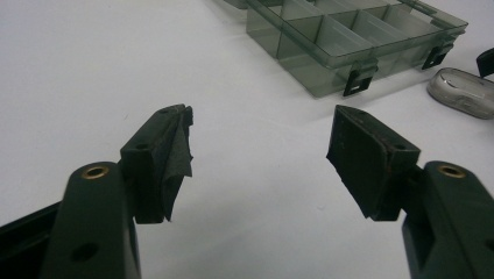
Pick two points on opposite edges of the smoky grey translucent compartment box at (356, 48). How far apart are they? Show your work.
Physical span ~ 18.6 cm
Endpoints: (265, 48), (450, 48)
Span in pixels = 450 - 265 = 185 px
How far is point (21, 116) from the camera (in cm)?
17.1
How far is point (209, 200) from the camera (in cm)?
14.7
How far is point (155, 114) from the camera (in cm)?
9.9
